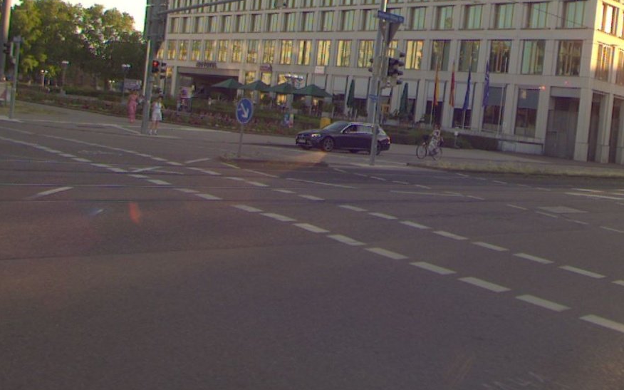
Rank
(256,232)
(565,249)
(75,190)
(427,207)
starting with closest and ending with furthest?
1. (256,232)
2. (565,249)
3. (75,190)
4. (427,207)

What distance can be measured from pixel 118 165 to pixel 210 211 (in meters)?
5.43

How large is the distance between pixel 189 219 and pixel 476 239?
3868mm

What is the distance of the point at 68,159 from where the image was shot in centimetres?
1472

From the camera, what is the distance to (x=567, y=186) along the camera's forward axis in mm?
22319

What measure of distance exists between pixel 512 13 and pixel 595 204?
50.4m

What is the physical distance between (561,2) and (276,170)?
164 feet

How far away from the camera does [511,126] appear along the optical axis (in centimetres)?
6293

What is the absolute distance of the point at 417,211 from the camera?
11.9m

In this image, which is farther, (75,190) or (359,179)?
(359,179)

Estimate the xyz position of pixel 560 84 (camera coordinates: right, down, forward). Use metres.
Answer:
(21.77, -9.23, 58.70)

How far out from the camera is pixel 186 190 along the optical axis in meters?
11.7

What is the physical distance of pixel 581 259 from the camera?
9186 mm

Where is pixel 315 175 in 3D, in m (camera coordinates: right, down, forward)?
(0.14, -0.45, 16.78)

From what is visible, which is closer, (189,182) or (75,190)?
(75,190)

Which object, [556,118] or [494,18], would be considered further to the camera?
[494,18]

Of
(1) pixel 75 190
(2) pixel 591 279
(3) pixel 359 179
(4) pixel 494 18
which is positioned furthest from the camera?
(4) pixel 494 18

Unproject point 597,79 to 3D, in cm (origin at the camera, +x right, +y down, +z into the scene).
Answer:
(2473, -950, 5761)

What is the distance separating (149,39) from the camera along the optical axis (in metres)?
32.7

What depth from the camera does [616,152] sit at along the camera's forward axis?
61.9 meters

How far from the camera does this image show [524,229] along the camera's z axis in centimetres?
1129

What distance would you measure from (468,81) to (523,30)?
27.6 feet

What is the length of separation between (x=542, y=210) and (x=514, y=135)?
5056 cm
